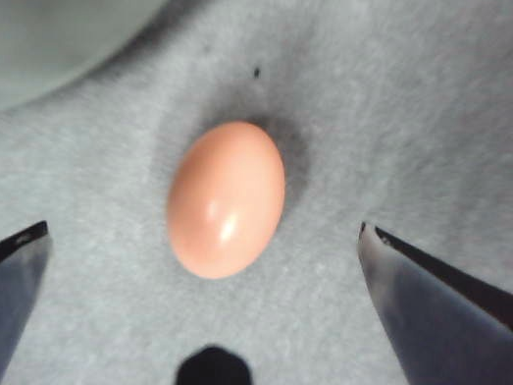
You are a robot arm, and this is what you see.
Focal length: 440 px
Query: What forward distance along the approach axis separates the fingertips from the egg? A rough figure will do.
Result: 0.03 m.
